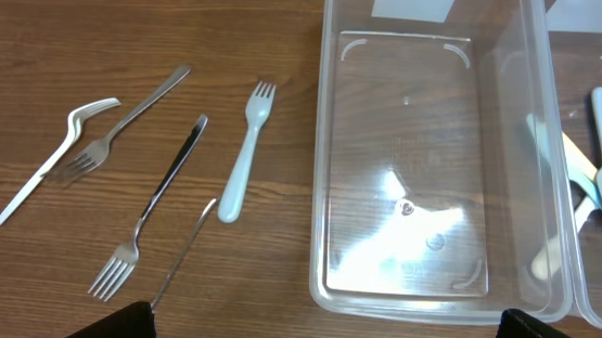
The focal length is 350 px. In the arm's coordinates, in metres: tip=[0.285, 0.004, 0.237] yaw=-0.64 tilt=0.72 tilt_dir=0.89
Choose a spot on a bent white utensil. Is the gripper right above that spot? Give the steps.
Bent white utensil: at (50, 163)
Going straight down, the gripper lands at: (318, 302)
Offset right in the picture ≈ -0.271 m
Offset up in the picture ≈ 0.130 m
Picture right, in the arm's axes = (cos(yaw), sin(yaw)) = (cos(-0.64), sin(-0.64)) = (0.802, -0.597)
Picture up, in the arm's axes = (-sin(yaw), cos(yaw)) = (0.597, 0.802)
Move = offset right × picture right + offset up × picture up = -0.271 × (0.802, -0.597) + 0.130 × (0.597, 0.802) = (-0.140, 0.266) m
Target = tip + move = (0.285, 0.004) + (-0.140, 0.266) = (0.145, 0.270) m
Distance to move = √((-0.140)² + 0.266²) = 0.301 m
Lined up (within 0.02 m)? 0.301 ≥ 0.02, so no
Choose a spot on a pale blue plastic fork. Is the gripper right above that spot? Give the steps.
Pale blue plastic fork: at (245, 152)
Going straight down, the gripper lands at: (318, 302)
Offset right in the picture ≈ -0.076 m
Offset up in the picture ≈ 0.145 m
Picture right, in the arm's axes = (cos(yaw), sin(yaw)) = (cos(-0.64), sin(-0.64)) = (0.802, -0.597)
Picture up, in the arm's axes = (-sin(yaw), cos(yaw)) = (0.597, 0.802)
Move = offset right × picture right + offset up × picture up = -0.076 × (0.802, -0.597) + 0.145 × (0.597, 0.802) = (0.026, 0.162) m
Target = tip + move = (0.285, 0.004) + (0.026, 0.162) = (0.311, 0.166) m
Distance to move = √(0.026² + 0.162²) = 0.164 m
Lined up (within 0.02 m)? 0.164 ≥ 0.02, so no
